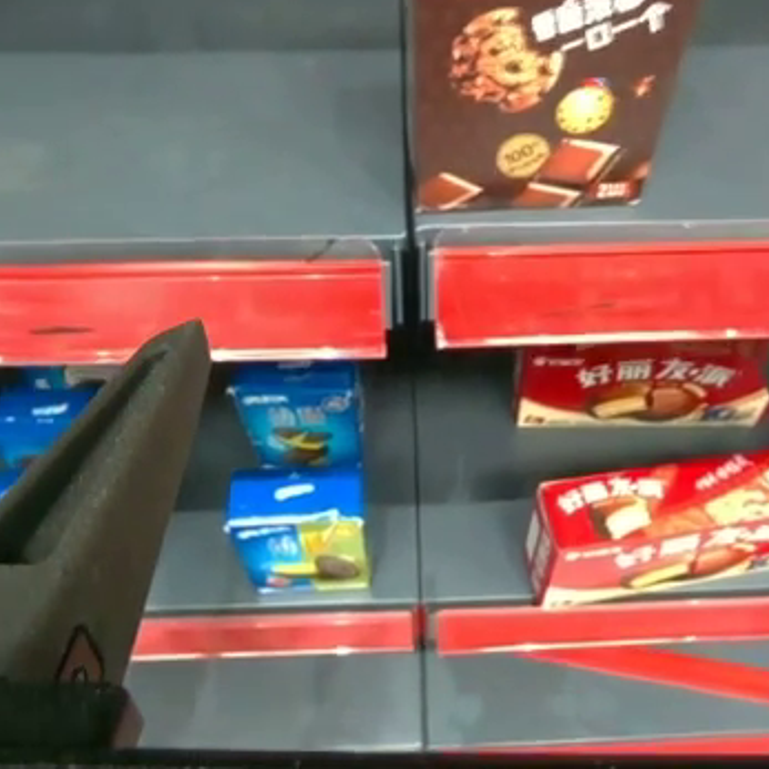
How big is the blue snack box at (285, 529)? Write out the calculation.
Real size ≈ 9.4 cm
Opposite edges: (227, 531), (362, 528)
Apparent size = √((362 - 227)² + (531 - 528)²) = 135 px
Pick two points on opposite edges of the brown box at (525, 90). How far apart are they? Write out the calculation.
Real size ≈ 8.7 cm
Opposite edges: (413, 90), (672, 90)
Apparent size = 672 - 413 = 259 px
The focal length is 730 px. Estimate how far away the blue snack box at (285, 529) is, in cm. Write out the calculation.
Distance = focal length · real size / apparent size = 730 · 9.4 / 135 = 50.8 cm
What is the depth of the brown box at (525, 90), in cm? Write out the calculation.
Distance = focal length · real size / apparent size = 730 · 8.7 / 259 = 24.5 cm
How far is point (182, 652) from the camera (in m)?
0.591
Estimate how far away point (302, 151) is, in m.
0.308
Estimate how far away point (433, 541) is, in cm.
61.9
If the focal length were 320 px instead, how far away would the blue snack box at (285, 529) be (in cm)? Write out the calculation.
Distance = focal length · real size / apparent size = 320 · 9.4 / 135 = 22.3 cm
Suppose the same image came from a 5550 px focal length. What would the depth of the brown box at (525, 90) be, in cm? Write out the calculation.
Distance = focal length · real size / apparent size = 5550 · 8.7 / 259 = 186.4 cm
